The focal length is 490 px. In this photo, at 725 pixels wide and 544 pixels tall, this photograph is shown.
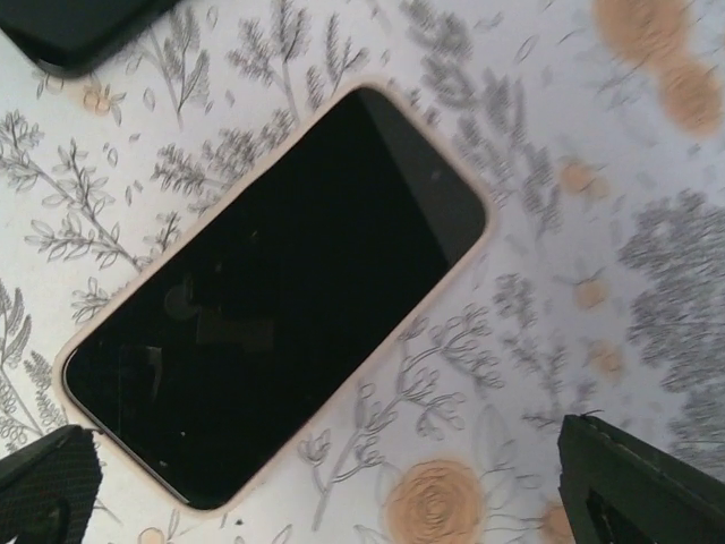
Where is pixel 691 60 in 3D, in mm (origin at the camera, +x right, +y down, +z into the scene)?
(141, -91, 221)

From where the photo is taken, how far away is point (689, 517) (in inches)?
2.58

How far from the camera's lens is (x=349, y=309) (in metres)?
0.17

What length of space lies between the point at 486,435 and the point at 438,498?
0.098ft

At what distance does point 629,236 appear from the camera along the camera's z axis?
0.21 m

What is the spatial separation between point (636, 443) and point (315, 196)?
0.12 metres

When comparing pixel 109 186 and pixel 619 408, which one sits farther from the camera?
pixel 619 408

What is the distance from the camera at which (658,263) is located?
0.701 feet

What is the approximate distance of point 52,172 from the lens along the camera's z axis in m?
0.15

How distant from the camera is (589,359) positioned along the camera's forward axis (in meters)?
0.20

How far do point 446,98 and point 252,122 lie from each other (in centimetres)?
7.6

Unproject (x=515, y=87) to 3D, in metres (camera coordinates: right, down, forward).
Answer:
(0.060, -0.073, 0.199)

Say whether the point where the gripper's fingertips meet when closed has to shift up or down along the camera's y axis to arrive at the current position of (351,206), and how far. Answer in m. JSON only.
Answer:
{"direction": "up", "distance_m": 0.057}

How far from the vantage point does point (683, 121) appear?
21.9 cm

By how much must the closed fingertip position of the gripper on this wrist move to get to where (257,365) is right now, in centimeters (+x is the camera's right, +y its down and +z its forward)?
(-2.9, -0.4, 6.4)

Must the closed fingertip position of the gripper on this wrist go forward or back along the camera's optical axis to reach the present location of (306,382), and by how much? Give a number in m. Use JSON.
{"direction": "forward", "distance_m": 0.069}

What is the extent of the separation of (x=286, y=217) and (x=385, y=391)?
7.4cm

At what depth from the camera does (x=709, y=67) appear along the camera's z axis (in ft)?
0.73

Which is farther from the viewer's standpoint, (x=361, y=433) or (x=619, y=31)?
(x=619, y=31)

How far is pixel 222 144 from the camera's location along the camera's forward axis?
0.17 m

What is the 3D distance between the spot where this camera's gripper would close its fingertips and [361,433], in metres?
0.09

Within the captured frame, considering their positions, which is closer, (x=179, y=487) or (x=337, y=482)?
(x=179, y=487)

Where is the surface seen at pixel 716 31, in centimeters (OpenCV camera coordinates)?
(15.3, -10.5, 22.5)
